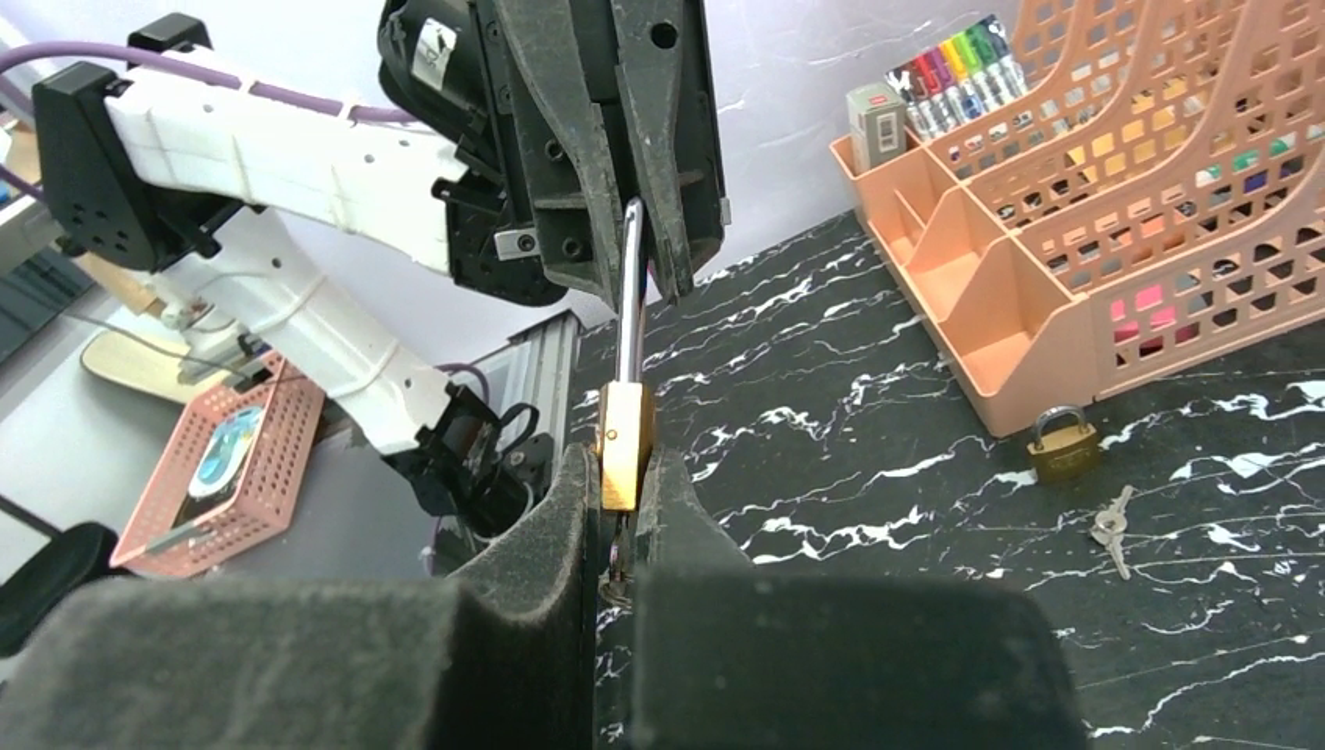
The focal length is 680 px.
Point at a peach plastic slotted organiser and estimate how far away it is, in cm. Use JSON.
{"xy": [1180, 211], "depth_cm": 47.7}
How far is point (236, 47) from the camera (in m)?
0.630
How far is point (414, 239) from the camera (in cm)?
34.5
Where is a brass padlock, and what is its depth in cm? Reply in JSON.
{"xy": [1064, 449], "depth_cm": 38.8}
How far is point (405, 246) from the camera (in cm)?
35.1
